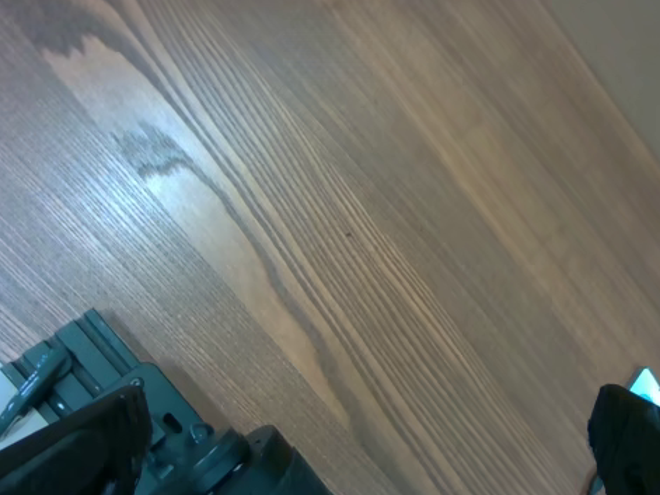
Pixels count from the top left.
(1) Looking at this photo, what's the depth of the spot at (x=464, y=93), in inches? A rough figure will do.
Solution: Looks like 22 in.
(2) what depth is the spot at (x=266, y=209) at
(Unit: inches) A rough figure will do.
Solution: Close to 16 in.
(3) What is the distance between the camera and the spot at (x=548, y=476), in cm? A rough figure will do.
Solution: About 43 cm from the camera.
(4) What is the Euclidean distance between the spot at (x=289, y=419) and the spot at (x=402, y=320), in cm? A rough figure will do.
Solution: That's roughly 14 cm.
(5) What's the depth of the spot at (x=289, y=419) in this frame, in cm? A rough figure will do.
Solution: 37 cm.
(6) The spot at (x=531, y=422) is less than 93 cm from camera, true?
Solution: Yes
